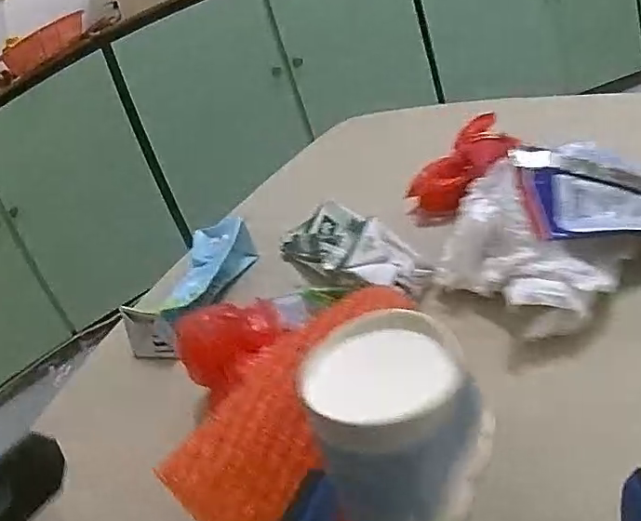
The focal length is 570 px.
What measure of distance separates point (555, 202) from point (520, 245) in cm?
3.1

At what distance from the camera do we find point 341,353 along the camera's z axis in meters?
0.187

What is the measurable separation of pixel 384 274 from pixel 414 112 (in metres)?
0.378

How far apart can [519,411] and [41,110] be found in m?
1.499

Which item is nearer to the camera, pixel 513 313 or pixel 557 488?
pixel 557 488

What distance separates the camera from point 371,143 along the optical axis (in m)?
0.589

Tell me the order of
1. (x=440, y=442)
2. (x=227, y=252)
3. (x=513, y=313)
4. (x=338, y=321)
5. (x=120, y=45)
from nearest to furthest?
(x=440, y=442)
(x=338, y=321)
(x=513, y=313)
(x=227, y=252)
(x=120, y=45)

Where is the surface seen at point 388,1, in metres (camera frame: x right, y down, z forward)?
(0.155, -0.765, 1.557)

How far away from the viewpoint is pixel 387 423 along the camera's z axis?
155 mm

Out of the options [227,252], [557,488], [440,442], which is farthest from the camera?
[227,252]

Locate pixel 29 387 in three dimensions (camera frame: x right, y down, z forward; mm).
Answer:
(-939, 345, 1594)

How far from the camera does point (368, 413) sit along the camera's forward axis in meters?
0.159

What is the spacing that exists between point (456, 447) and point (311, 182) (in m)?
0.406

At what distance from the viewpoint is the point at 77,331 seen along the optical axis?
1.613 m

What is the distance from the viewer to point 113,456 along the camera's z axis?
1.020 feet

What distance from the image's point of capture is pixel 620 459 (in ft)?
0.611

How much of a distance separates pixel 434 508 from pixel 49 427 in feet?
1.015

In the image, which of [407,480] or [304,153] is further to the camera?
[304,153]

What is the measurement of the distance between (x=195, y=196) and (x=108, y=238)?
0.278 metres

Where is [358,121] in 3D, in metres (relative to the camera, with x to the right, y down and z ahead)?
(0.040, -0.167, 0.673)

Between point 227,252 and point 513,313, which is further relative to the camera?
point 227,252

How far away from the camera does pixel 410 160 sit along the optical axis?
510 millimetres

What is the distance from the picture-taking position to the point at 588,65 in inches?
71.93
